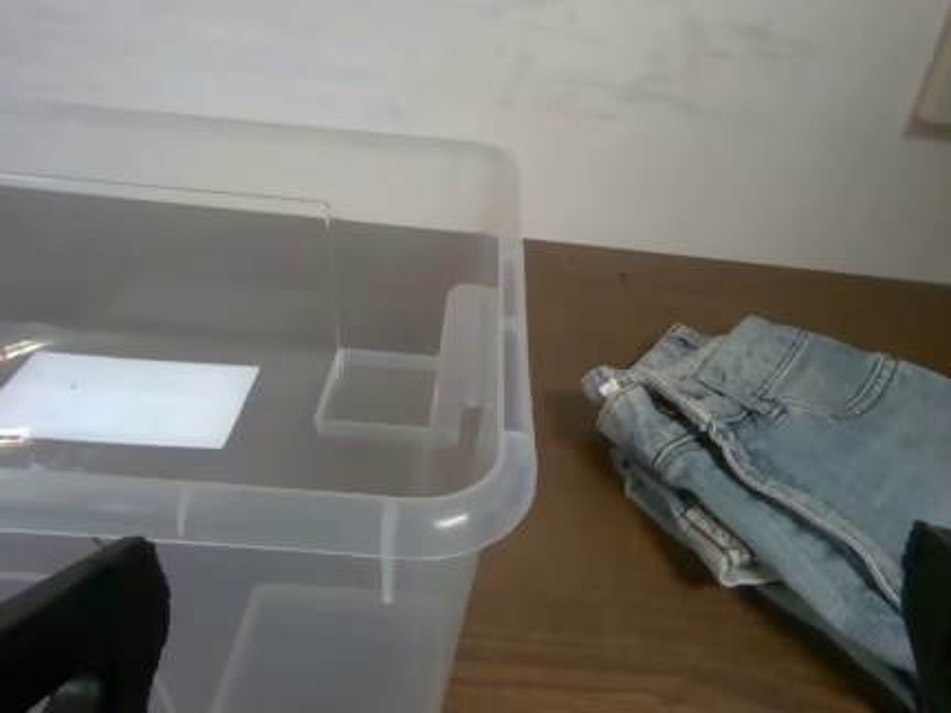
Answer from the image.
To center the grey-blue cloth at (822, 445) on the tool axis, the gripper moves 16 cm right and 14 cm down.
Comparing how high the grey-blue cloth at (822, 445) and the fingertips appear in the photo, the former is higher.
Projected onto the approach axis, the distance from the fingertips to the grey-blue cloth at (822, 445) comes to 23 cm.
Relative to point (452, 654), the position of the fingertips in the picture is higher.
